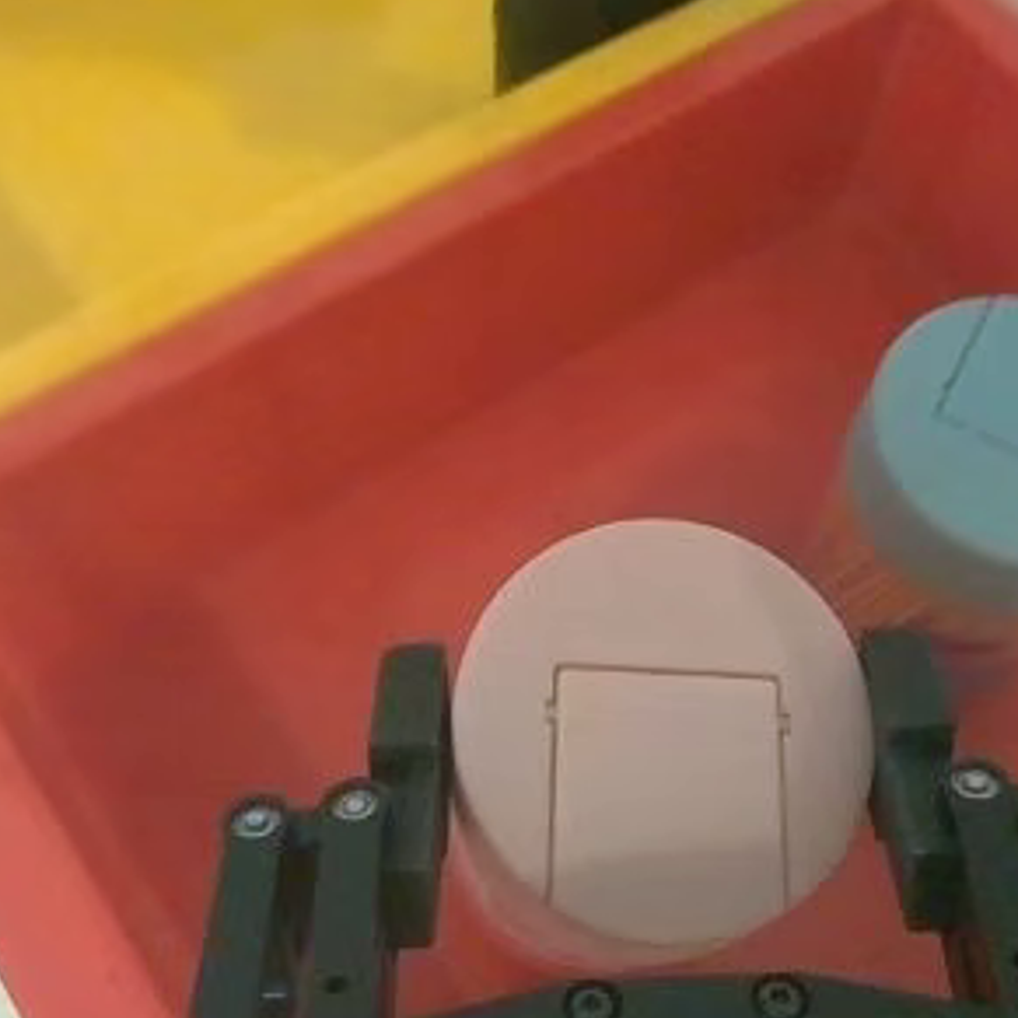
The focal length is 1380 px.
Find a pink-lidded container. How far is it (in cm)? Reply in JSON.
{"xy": [652, 771], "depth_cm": 15.8}
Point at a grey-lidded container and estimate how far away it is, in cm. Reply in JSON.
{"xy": [1016, 435], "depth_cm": 21.3}
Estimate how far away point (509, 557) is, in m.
0.286
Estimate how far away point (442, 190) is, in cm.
24.8
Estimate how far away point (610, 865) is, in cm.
15.5
